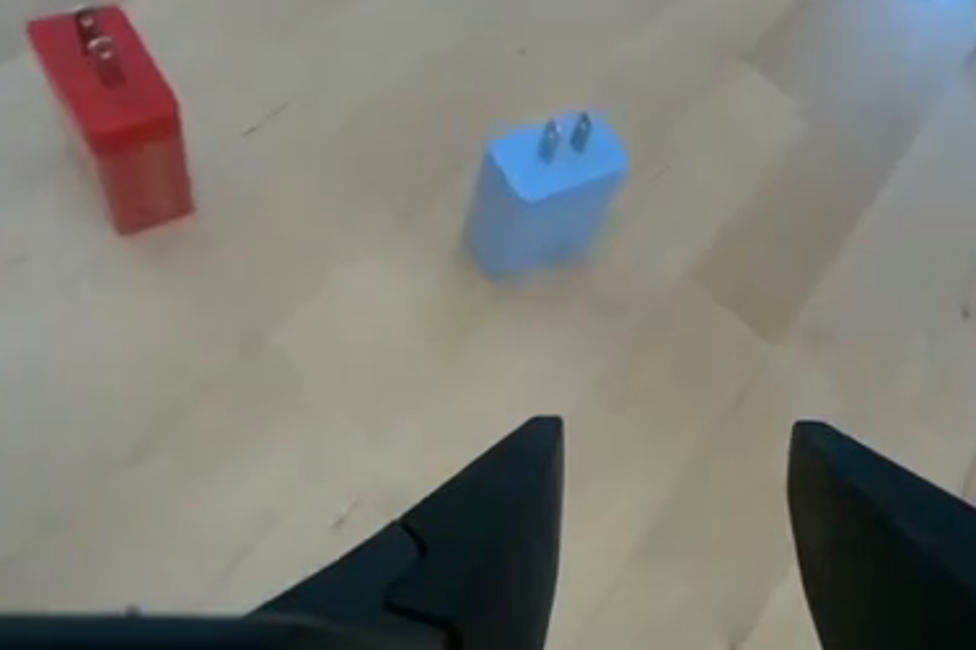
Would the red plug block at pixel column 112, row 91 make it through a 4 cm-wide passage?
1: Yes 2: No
1
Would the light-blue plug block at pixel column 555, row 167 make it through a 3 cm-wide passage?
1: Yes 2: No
2
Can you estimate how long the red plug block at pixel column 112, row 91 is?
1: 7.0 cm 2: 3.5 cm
1
